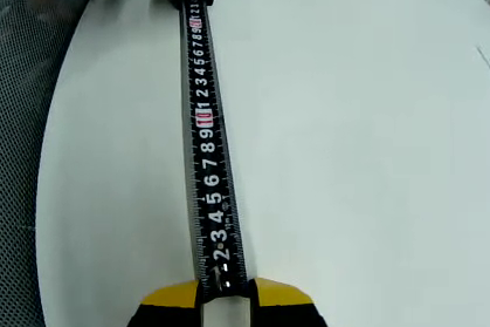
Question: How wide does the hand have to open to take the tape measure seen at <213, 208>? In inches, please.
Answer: 0.9 in

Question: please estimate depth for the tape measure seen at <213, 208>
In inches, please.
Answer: 5.0 in

